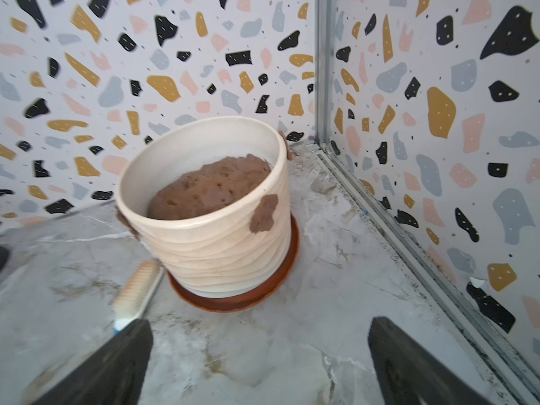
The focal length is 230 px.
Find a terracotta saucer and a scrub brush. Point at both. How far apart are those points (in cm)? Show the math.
Terracotta saucer: pixel (233, 304), depth ≈ 30.2 cm
Scrub brush: pixel (130, 304), depth ≈ 31.5 cm
Gap in the image plane ≈ 14.3 cm
Depth gap = 31.5 - 30.2 = 1.3 cm
Distance = √(gap in the image plane² + depth gap²) = √(14.3² + 1.3²) = 14.4 cm
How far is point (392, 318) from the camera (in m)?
0.284
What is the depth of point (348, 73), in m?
0.457
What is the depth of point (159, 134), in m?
0.513
